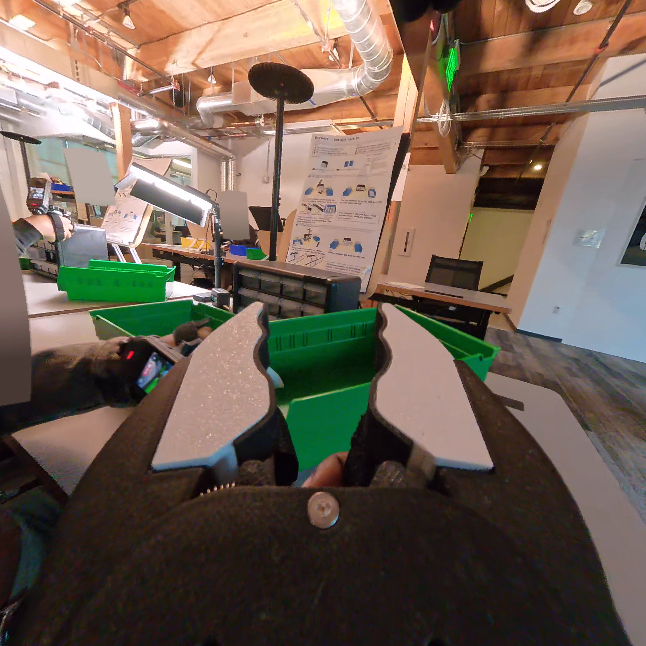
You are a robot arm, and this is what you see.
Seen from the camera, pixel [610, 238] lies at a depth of 3.5 m.
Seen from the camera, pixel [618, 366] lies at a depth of 3.3 m.
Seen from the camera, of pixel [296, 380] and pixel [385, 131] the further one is pixel [385, 131].
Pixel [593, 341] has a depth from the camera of 3.8 m.
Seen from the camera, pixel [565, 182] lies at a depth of 3.7 m.
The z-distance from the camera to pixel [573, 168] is 3.5 m.
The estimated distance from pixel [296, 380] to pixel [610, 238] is 5.0 m.
